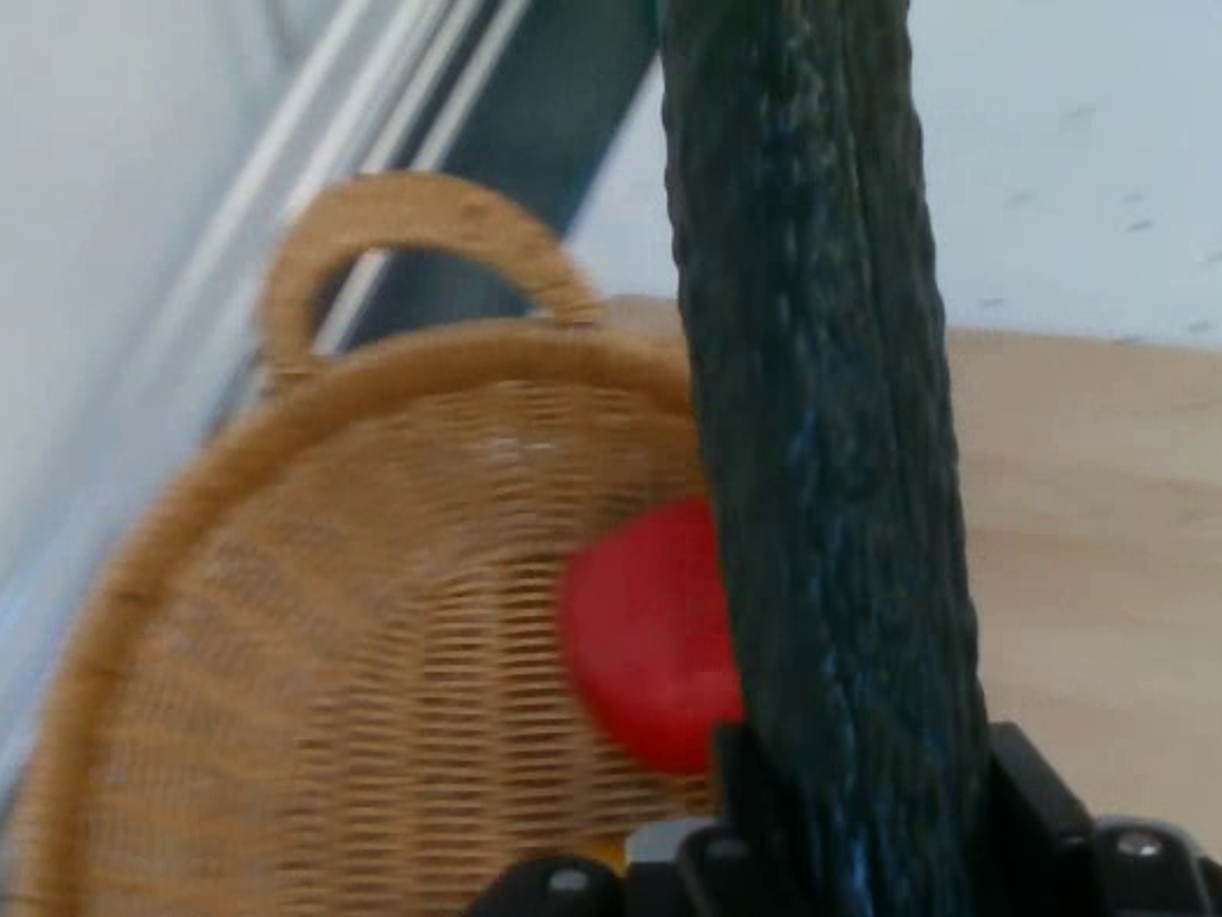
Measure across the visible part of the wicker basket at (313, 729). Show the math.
Physical size ≈ 17.9 cm
Opposite edges: (108, 578), (581, 836)
Size in the image = √((581 − 108)² + (836 − 578)²) = 539 px
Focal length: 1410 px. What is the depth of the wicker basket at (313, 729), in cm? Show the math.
Distance from the camera = focal length × physical size ÷ size in the image = 1410 × 17.9 ÷ 539 = 46.8 cm
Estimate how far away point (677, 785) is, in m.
0.431
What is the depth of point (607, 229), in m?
0.547
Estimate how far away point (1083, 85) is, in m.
0.510
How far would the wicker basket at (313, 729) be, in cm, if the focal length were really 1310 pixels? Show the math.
Distance from the camera = focal length × physical size ÷ size in the image = 1310 × 17.9 ÷ 539 = 43.5 cm
